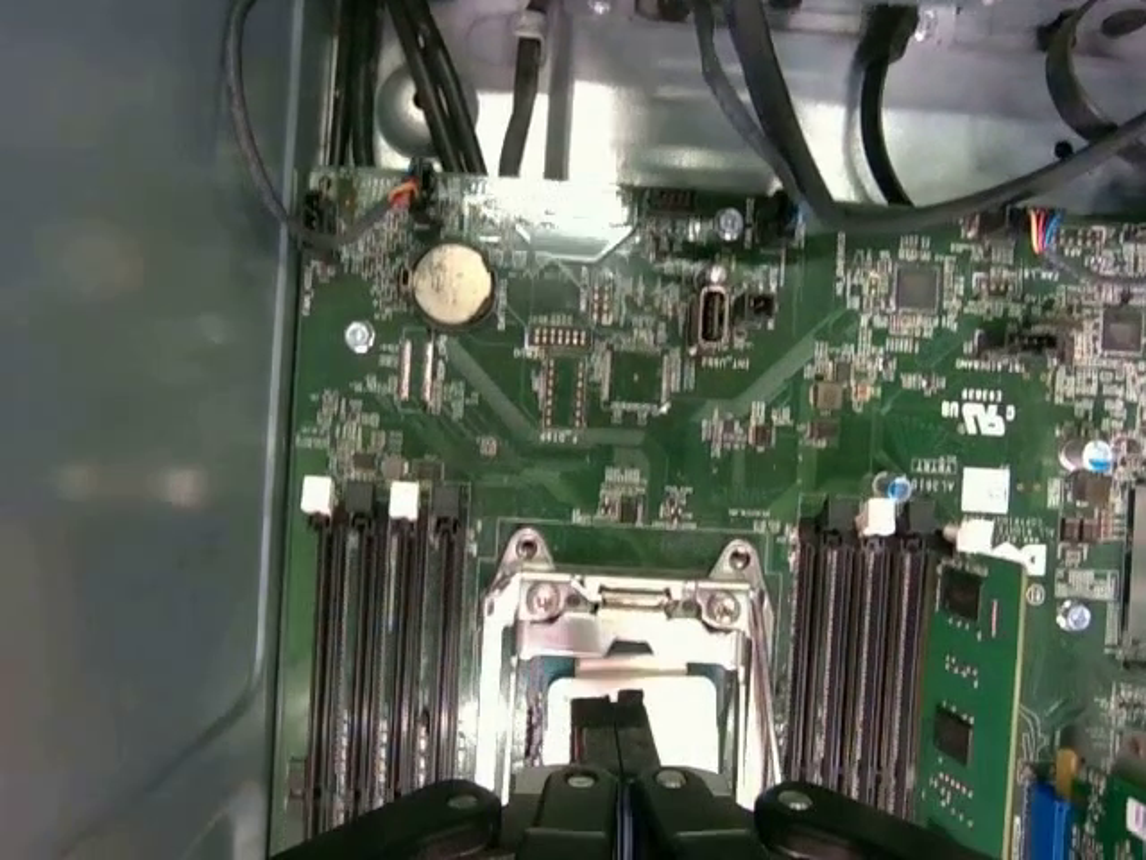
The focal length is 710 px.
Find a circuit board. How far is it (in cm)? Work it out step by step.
Location: (650, 377)
Endpoints: (290, 512), (1131, 520)
Size in pixels = √((1131 − 290)² + (520 − 512)²) = 841 px
True size ≈ 22.5 cm
Distance from the camera = focal length × true size ÷ size in pixels = 710 × 22.5 ÷ 841 = 19.0 cm
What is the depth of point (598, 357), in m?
0.186
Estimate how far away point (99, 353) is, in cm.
10.8
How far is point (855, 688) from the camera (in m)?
0.185
